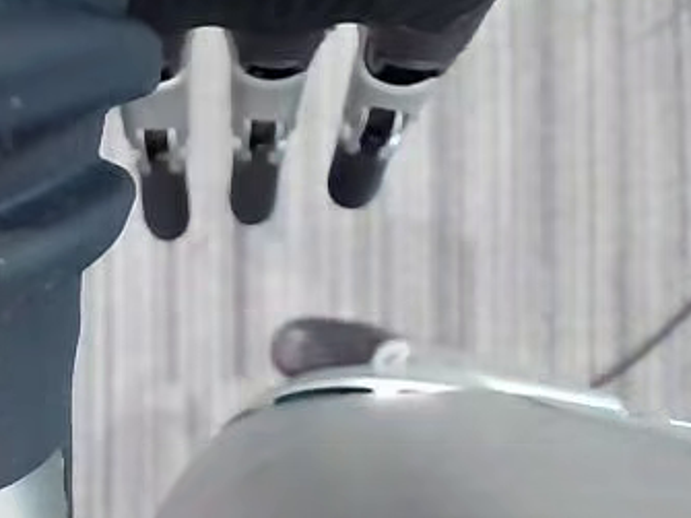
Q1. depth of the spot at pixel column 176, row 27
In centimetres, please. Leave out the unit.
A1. 7.6

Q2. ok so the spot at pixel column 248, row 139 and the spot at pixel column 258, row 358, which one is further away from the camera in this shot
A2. spot at pixel column 258, row 358

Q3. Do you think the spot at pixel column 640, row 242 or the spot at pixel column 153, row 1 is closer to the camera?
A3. spot at pixel column 153, row 1

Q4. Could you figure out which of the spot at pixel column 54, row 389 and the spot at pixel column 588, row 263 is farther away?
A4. spot at pixel column 588, row 263

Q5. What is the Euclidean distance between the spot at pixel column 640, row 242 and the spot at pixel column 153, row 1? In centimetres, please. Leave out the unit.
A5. 60.0

